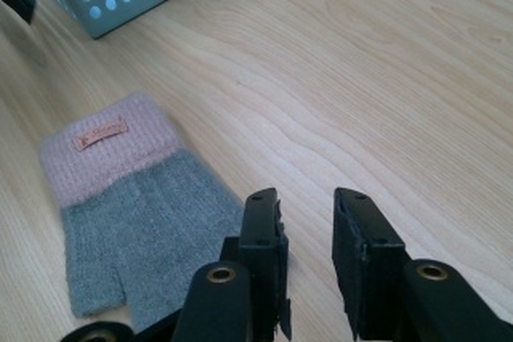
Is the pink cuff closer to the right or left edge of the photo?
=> left
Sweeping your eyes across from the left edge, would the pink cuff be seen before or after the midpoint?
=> before
